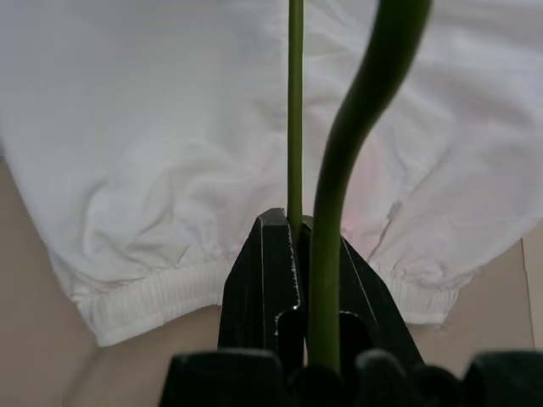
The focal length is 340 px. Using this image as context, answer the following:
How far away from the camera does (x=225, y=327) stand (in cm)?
6.0

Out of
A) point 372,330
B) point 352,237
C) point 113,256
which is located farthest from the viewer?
point 352,237

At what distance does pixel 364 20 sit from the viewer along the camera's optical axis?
0.247 metres

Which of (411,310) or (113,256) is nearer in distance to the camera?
(113,256)

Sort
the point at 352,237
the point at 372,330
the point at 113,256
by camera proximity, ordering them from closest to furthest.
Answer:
the point at 372,330 → the point at 113,256 → the point at 352,237

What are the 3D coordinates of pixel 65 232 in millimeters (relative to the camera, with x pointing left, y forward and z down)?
(93, 152, 14)

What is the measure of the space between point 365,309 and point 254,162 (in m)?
0.155

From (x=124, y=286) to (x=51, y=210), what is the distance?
0.054 m

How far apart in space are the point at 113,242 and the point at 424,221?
18.9 cm

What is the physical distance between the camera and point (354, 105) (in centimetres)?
5.7

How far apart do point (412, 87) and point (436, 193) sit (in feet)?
0.261

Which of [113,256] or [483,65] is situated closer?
[113,256]

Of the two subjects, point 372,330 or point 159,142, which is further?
point 159,142

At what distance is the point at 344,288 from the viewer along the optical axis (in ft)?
0.213

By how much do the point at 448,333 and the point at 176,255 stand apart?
0.198m

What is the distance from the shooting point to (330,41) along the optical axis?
23.5 centimetres

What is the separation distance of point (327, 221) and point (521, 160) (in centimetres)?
21.1

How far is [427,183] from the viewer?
0.232m

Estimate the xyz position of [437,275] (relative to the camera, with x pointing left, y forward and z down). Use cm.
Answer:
(-10.7, 21.4, 4.7)

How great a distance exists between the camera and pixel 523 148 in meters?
0.213

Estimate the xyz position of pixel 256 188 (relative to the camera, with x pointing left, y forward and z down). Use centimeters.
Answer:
(0.8, 20.3, -0.8)

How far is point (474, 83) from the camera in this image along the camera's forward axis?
252mm

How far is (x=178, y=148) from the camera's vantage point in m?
0.199
